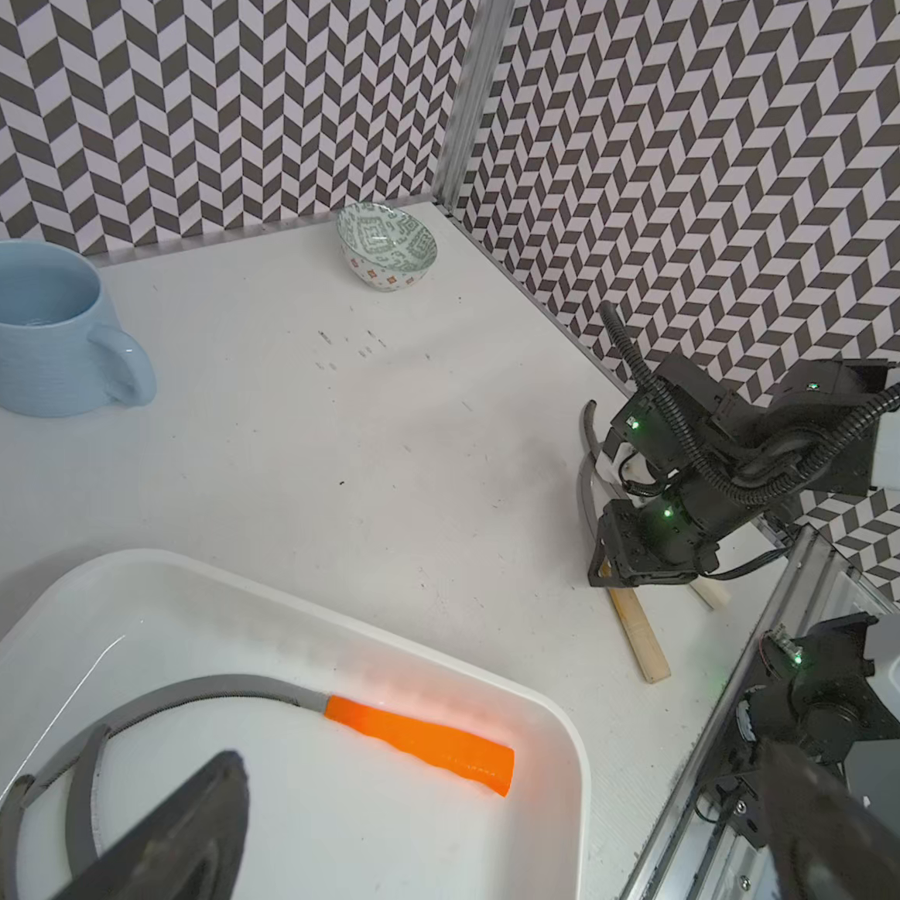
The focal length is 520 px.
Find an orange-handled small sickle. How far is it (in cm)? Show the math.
Location: (443, 747)
Edge pixels: (333, 695), (511, 774)
Apparent span = sqrt((511 - 333)^2 + (774 - 695)^2) = 195 px
Physical span ≈ 14.2 cm
Distance from the camera = focal length * physical span / apparent span = 520 * 14.2 / 195 = 37.9 cm
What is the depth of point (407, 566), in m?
0.460
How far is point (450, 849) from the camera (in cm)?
35.7
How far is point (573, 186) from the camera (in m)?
0.714
